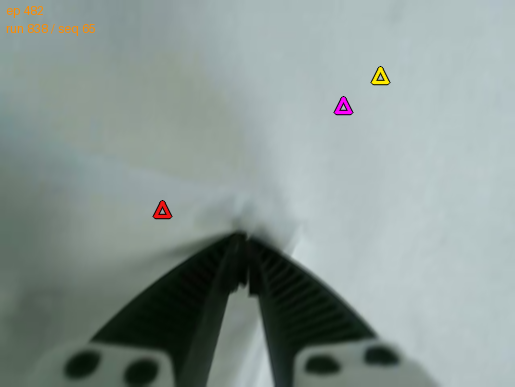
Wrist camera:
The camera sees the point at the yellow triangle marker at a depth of 4.7 in.
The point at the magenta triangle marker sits 4.8 in from the camera.
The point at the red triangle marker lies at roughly 5.2 in from the camera.
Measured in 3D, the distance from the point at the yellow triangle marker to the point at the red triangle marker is 3.4 in.
